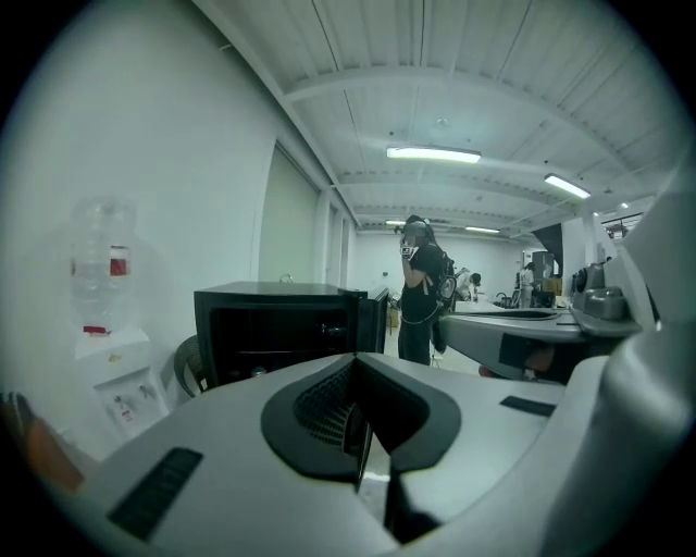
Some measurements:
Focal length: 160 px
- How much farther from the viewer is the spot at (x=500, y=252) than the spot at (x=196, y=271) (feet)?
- 10.7 feet
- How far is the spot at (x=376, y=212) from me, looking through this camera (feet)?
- 14.2 feet
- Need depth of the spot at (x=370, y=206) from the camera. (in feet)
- 14.2 feet
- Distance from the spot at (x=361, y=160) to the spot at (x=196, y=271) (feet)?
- 9.1 feet
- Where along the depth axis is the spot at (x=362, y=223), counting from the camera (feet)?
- 16.2 feet
